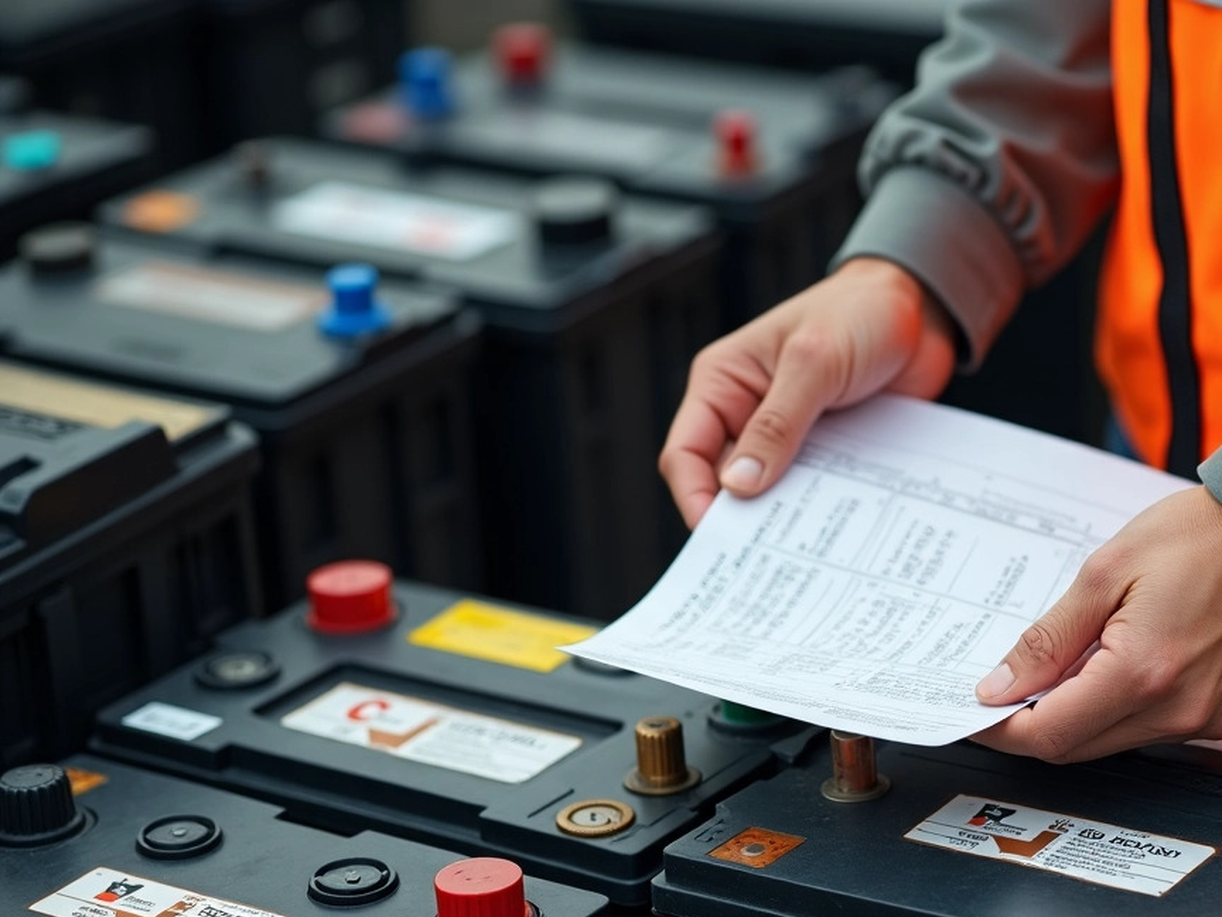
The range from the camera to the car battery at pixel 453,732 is 1.64 m.
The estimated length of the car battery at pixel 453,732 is 0.31 m.
